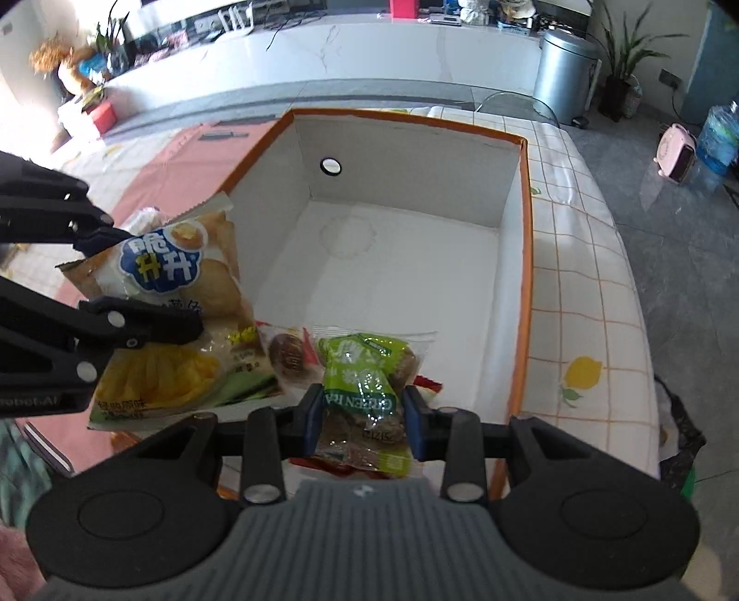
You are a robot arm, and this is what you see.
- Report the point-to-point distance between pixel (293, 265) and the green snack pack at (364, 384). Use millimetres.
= 211
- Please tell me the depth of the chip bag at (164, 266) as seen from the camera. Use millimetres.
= 131
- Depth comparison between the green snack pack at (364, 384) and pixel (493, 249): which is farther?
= pixel (493, 249)
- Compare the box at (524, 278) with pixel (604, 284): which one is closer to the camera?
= box at (524, 278)
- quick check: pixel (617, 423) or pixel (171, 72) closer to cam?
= pixel (617, 423)
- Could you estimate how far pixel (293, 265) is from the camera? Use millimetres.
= 324
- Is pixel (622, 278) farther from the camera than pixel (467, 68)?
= No
